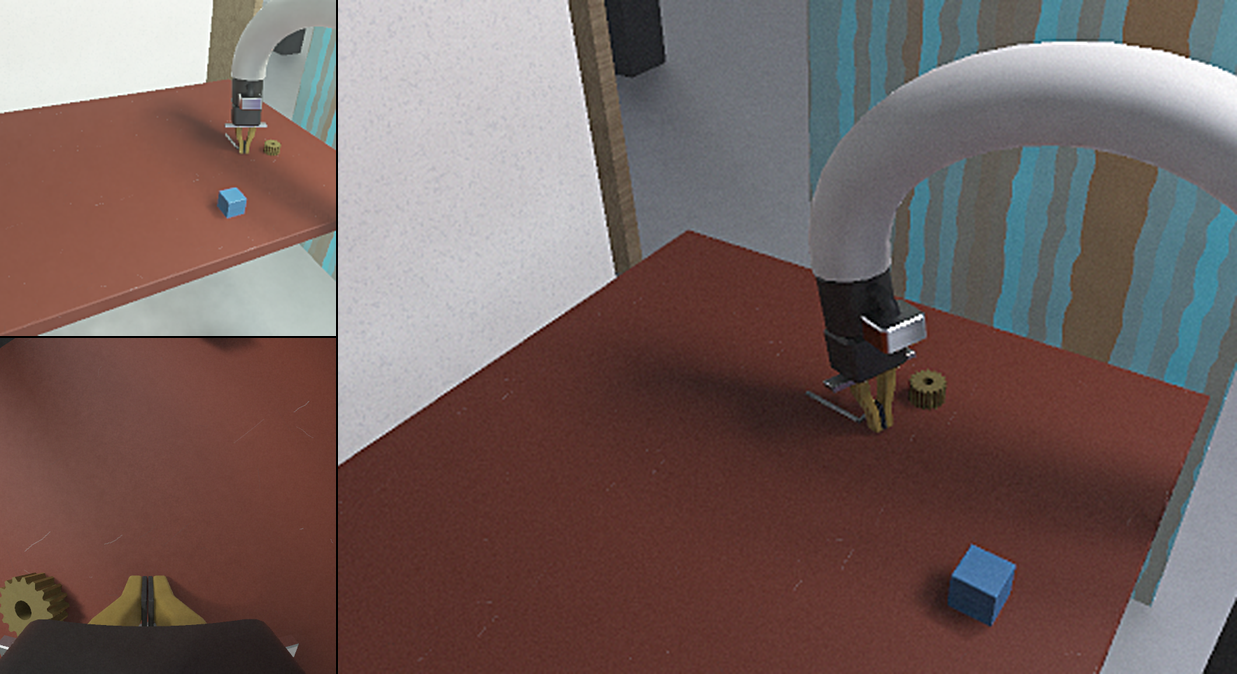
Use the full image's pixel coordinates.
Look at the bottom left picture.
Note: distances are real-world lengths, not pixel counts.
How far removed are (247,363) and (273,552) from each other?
130 millimetres

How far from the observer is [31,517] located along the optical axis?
0.119 m

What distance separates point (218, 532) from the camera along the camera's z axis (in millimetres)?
120

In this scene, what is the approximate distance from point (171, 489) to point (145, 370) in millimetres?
84

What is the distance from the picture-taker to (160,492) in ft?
0.404

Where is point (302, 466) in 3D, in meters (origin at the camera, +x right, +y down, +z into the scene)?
(0.086, -0.025, 0.127)

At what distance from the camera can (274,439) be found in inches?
5.10

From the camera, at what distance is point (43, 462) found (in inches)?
4.89

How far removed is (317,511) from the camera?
4.86 inches

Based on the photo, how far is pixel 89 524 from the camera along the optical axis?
4.71 inches

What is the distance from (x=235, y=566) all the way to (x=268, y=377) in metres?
0.131

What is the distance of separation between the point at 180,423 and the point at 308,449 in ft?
0.283

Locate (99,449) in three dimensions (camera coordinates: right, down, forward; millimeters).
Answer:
(-40, -33, 126)

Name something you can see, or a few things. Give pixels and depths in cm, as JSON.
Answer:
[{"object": "gear", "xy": [34, 598], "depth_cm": 9.2}]

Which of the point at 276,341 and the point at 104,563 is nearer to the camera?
the point at 104,563

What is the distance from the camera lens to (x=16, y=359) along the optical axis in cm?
13.8
